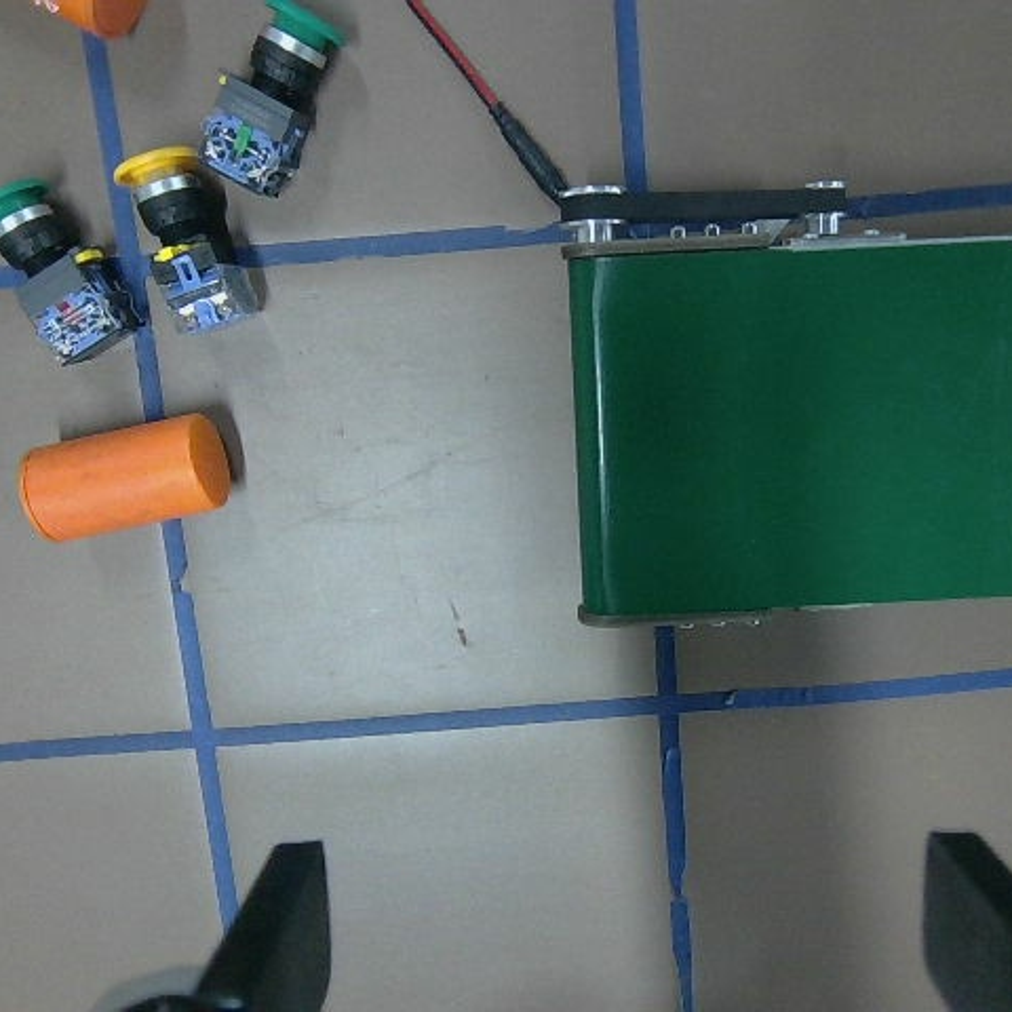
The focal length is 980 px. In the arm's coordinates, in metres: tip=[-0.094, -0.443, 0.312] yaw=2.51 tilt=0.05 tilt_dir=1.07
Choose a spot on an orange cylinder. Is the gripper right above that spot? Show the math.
Orange cylinder: pixel (152, 473)
Where the gripper would land: (566, 516)
Offset right in the image ≈ -0.184 m
Offset up in the image ≈ 0.031 m
Image right, in the arm's axes = (cos(yaw), sin(yaw)) = (cos(2.51), sin(2.51)) = (-0.807, 0.590)
Image up, in the arm's axes = (-sin(yaw), cos(yaw)) = (-0.590, -0.807)
Move = offset right × image right + offset up × image up = -0.184 × (-0.807, 0.590) + 0.031 × (-0.590, -0.807) = (0.130, -0.134) m
Target = tip + move = (-0.094, -0.443) + (0.130, -0.134) = (0.036, -0.577) m
Distance to move = √(0.130² + (-0.134)²) = 0.187 m
Lined up (within 0.02 m)? 0.187 ≥ 0.02, so no
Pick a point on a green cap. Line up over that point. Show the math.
Green cap: pixel (17, 195)
Where the gripper would land: (566, 516)
Offset right in the image ≈ -0.237 m
Offset up in the image ≈ 0.154 m
Image right, in the arm's axes = (cos(yaw), sin(yaw)) = (cos(2.51), sin(2.51)) = (-0.807, 0.590)
Image up, in the arm's axes = (-sin(yaw), cos(yaw)) = (-0.590, -0.807)
Move = offset right × image right + offset up × image up = -0.237 × (-0.807, 0.590) + 0.154 × (-0.590, -0.807) = (0.100, -0.264) m
Target = tip + move = (-0.094, -0.443) + (0.100, -0.264) = (0.006, -0.707) m
Distance to move = √(0.100² + (-0.264)²) = 0.282 m
Lined up before moving (within 0.02 m)? 0.282 ≥ 0.02, so no
